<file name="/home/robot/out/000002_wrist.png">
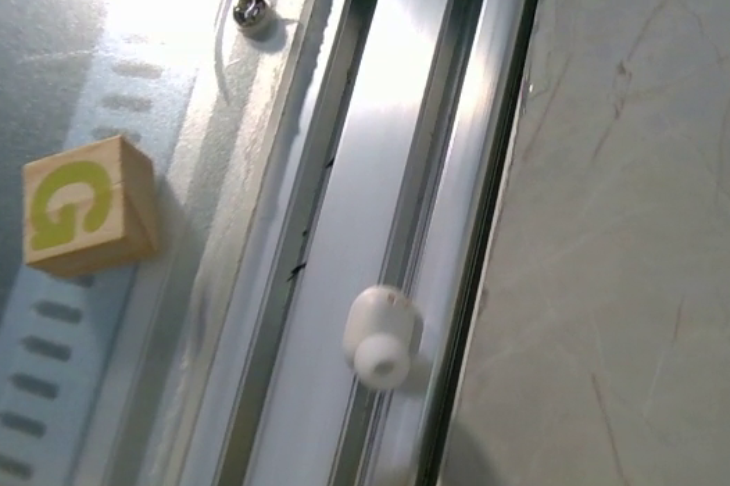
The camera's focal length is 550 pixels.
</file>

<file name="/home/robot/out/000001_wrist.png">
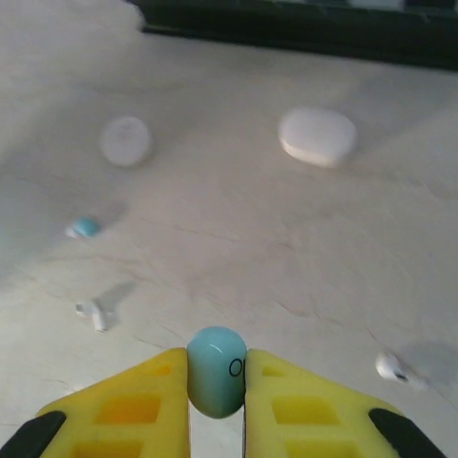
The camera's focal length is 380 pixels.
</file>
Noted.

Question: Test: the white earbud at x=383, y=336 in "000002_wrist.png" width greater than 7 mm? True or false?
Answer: True

